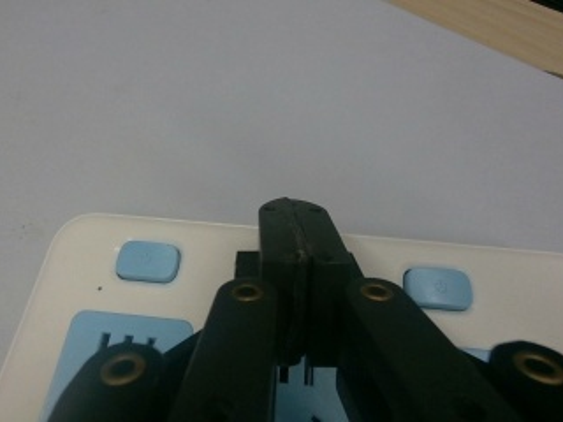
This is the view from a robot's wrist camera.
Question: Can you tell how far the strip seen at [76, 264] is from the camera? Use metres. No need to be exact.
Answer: 0.11 metres

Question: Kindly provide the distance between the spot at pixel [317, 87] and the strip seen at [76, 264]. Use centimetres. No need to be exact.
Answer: 14 centimetres

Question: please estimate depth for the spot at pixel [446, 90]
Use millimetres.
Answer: 198 millimetres

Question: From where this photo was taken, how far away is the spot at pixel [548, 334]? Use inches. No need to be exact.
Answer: 4 inches

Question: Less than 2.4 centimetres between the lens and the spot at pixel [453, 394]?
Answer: no

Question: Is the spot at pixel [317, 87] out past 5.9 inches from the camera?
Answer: yes

